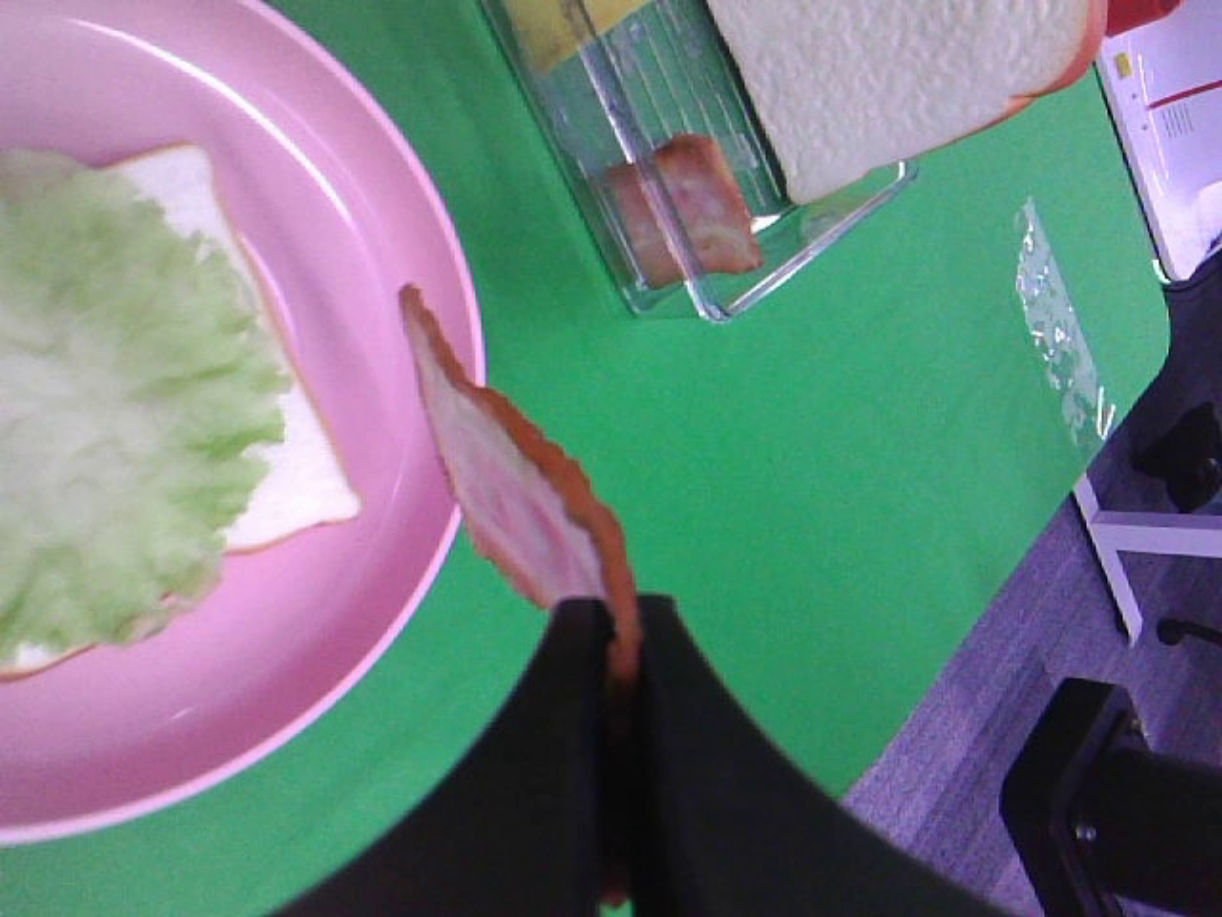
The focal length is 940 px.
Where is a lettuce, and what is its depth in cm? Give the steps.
Location: (142, 377)
Opposite edges: (144, 201), (144, 635)
Apparent size = 635 - 201 = 434 px
Actual size ≈ 10.6 cm
Depth = focal length · actual size / apparent size = 940 · 10.6 / 434 = 23.0 cm
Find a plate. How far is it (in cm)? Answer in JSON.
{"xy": [125, 730], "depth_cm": 23.3}
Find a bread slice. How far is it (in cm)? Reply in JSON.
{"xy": [860, 85], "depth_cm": 34.9}
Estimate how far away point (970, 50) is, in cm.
31.9
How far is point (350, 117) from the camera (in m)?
0.265
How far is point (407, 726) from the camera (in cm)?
29.3
